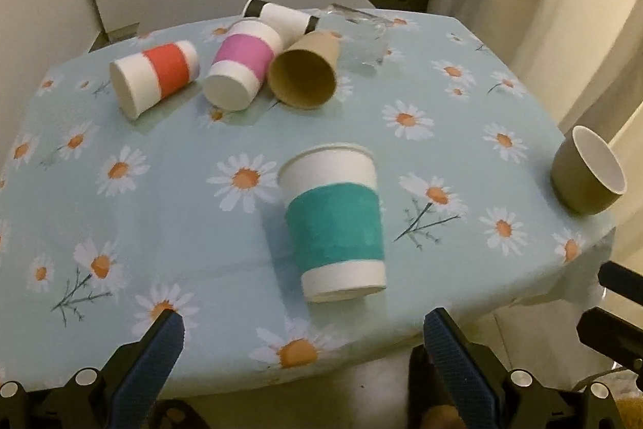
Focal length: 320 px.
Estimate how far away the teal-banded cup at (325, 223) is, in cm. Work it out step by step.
Actual size ≈ 5.9 cm
Edge pixels: (289, 231), (380, 213)
Size in pixels = √((380 − 289)² + (231 − 213)²) = 93 px
Distance = focal length × actual size / size in pixels = 320 × 5.9 / 93 = 20.3 cm
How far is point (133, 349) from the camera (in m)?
0.081
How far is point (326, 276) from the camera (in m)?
0.188
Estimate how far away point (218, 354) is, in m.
0.202
